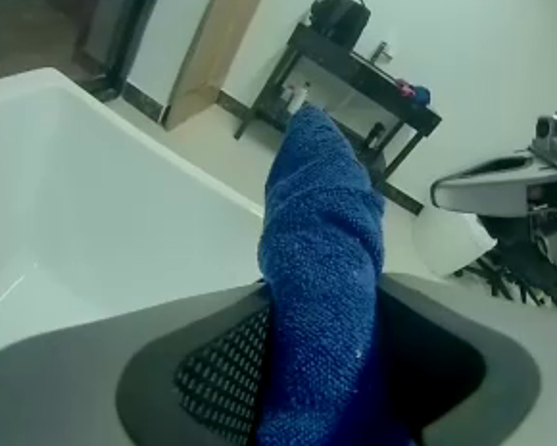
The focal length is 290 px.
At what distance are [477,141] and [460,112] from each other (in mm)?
281

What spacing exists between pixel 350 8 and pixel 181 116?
41.82 inches

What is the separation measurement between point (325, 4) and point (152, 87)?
3.277ft

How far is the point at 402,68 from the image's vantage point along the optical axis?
5.245 feet

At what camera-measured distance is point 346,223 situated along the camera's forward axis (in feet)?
0.33

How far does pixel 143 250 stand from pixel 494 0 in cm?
226.9

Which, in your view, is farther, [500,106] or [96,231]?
[500,106]

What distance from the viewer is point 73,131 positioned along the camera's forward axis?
1.794 feet

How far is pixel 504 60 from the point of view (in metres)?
1.39

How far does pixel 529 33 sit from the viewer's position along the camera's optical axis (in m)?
1.23

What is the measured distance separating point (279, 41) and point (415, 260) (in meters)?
1.70

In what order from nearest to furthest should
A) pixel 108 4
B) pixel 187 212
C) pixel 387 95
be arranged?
pixel 187 212 < pixel 108 4 < pixel 387 95

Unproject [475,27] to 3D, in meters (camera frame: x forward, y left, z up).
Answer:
(1.316, -1.275, 1.205)

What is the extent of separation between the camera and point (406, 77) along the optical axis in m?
1.63

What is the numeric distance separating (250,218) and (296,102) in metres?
1.14

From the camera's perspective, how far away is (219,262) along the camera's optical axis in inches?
25.01

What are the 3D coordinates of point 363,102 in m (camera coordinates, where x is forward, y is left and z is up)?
(1.684, -0.545, 0.757)

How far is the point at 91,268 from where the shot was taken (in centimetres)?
69.2

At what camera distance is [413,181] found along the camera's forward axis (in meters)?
2.09

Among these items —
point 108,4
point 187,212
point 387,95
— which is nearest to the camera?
point 187,212

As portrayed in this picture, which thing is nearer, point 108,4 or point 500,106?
point 108,4

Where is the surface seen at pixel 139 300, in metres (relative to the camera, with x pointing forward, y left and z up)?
(0.706, 0.337, -0.199)

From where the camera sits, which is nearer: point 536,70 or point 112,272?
point 112,272
